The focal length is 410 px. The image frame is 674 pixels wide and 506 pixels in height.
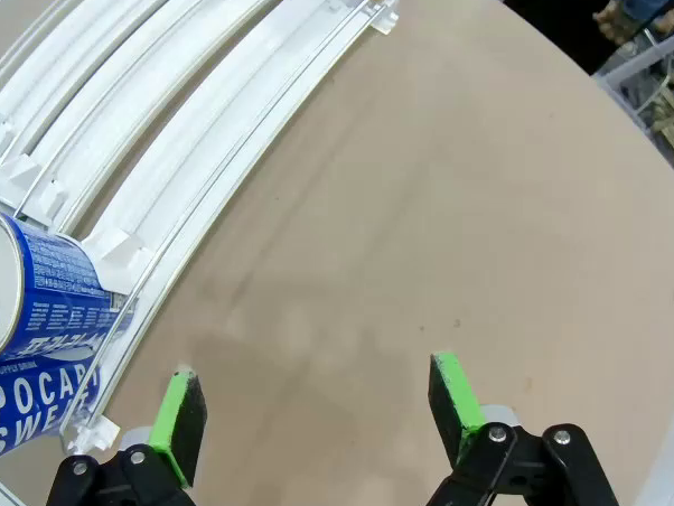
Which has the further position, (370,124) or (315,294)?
(370,124)

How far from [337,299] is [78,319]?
154 millimetres

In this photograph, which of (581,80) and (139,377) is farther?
(581,80)

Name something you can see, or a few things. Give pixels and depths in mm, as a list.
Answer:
- blue Pocari Sweat can [44, 308]: 107 mm

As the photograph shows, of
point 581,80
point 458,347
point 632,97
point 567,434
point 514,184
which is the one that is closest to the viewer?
point 567,434

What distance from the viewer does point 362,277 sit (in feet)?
0.845

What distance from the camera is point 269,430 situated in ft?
0.755

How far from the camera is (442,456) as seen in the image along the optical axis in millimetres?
249

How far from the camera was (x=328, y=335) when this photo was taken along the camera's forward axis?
0.809 feet

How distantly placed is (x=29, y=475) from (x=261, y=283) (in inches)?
8.66

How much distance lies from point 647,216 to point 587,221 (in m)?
0.102

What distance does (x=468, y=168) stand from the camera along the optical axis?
287 millimetres

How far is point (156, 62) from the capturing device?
245 mm

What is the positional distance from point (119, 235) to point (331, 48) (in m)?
0.195

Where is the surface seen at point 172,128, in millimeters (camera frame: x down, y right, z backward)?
(-81, -106, -239)

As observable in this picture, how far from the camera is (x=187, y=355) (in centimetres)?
22.8

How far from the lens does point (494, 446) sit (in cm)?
8.8

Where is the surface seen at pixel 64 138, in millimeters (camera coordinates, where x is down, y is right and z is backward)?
(-78, -185, -224)
